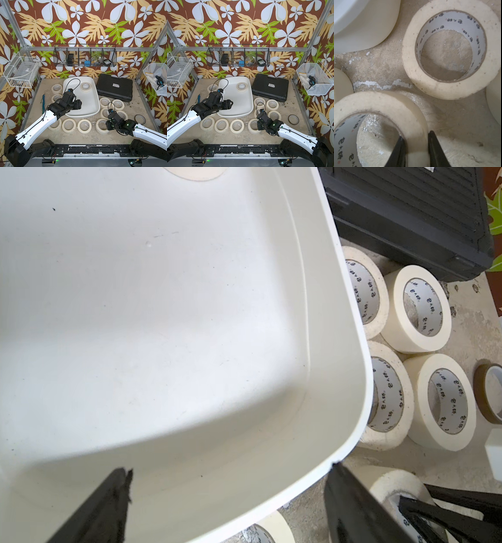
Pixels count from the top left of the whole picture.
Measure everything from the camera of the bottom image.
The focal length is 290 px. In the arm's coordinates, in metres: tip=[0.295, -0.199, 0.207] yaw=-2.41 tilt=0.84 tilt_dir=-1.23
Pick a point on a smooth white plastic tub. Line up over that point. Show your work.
Smooth white plastic tub: at (92, 268)
Spot straight below the gripper: (150, 439)
Gap right in the picture ≈ -0.066 m
Gap up in the picture ≈ 0.145 m
Picture right, in the arm's axes = (cos(yaw), sin(yaw)) = (cos(-2.41), sin(-2.41)) = (-0.744, -0.668)
Picture up, in the arm's axes = (-sin(yaw), cos(yaw)) = (0.668, -0.744)
Move = gap right * picture right + gap up * picture up = -0.066 * (-0.744, -0.668) + 0.145 * (0.668, -0.744) = (0.146, -0.064) m
New position = tip + move = (0.295, -0.199) + (0.146, -0.064) = (0.441, -0.263) m
Length of the move = sqrt(0.146^2 + (-0.064)^2) = 0.159 m
Already lined up (within 0.02 m)? 0.159 >= 0.02, so no
